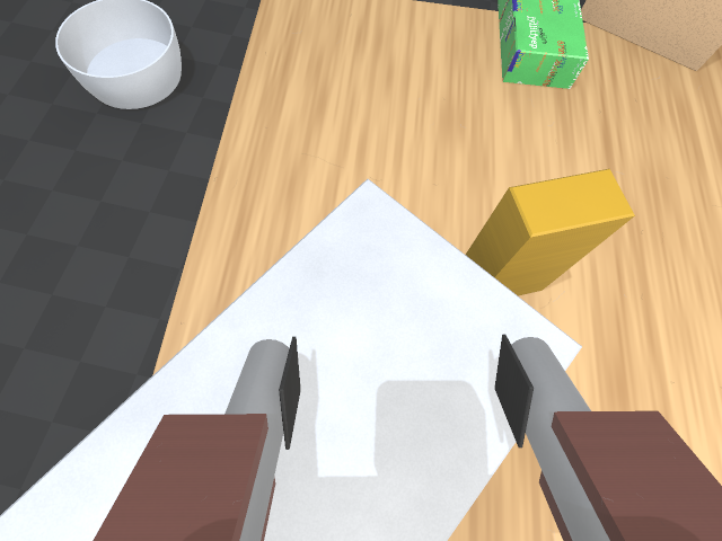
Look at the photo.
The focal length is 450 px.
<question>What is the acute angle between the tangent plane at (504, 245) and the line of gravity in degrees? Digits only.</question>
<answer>0</answer>
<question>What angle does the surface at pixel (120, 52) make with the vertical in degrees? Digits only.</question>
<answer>90</answer>
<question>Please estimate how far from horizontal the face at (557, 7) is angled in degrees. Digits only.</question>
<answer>0</answer>
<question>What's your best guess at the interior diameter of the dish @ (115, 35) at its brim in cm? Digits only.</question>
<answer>6.0</answer>
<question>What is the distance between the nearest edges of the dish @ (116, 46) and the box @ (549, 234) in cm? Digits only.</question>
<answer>19.4</answer>
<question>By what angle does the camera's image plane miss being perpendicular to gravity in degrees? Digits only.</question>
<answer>23</answer>
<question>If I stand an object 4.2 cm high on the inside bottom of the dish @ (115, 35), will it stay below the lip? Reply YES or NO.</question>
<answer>NO</answer>
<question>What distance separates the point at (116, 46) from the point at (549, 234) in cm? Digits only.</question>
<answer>27.9</answer>
